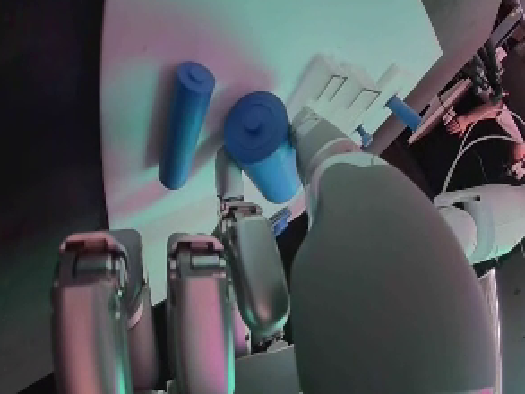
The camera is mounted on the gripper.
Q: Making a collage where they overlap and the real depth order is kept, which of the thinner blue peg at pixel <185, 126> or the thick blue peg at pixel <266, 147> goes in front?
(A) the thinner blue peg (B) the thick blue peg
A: A
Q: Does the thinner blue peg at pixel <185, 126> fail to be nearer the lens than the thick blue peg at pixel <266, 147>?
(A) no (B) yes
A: A
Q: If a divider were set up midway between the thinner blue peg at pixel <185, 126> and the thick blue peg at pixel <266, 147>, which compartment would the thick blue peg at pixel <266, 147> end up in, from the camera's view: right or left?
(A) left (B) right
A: B
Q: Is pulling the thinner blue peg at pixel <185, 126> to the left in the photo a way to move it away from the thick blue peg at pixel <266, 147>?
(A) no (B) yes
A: B
